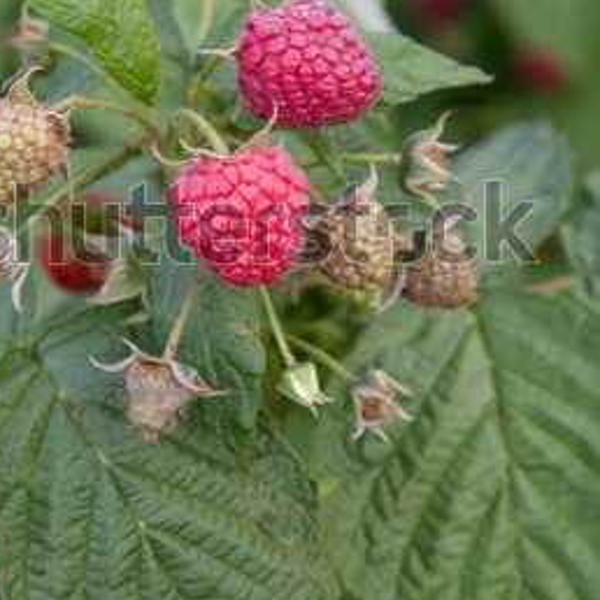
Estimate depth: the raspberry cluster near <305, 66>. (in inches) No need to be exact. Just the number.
14

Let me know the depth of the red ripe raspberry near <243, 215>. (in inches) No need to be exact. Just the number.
13

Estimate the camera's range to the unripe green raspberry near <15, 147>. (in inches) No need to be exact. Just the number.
14

